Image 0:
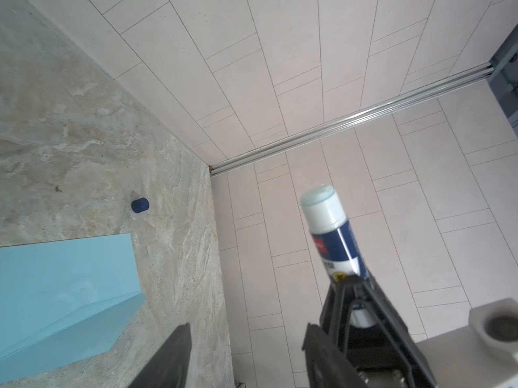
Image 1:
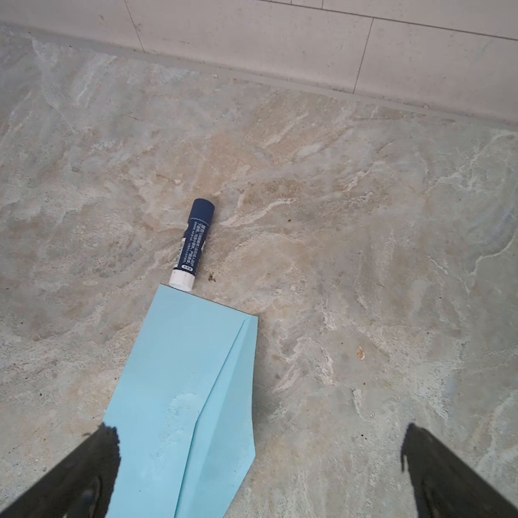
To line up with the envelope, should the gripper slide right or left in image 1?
Left
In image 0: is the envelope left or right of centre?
Left
